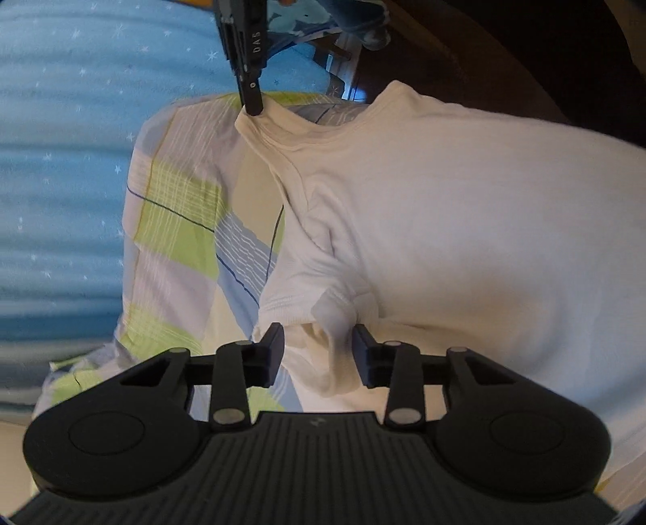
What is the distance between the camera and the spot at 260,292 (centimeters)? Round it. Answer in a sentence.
From the lens, the spot at 260,292 is about 33 centimeters away.
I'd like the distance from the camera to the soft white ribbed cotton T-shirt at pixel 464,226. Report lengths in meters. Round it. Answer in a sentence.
The estimated depth of the soft white ribbed cotton T-shirt at pixel 464,226 from the camera is 0.15 meters.
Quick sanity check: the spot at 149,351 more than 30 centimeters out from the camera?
yes
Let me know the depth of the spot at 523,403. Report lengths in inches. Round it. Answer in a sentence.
Looking through the camera, the spot at 523,403 is about 2 inches away.
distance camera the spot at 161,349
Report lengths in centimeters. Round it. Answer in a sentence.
The distance from the camera to the spot at 161,349 is 51 centimeters.
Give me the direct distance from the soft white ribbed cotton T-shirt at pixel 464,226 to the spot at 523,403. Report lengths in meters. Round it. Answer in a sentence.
The spot at 523,403 lies at a distance from the soft white ribbed cotton T-shirt at pixel 464,226 of about 0.11 meters.
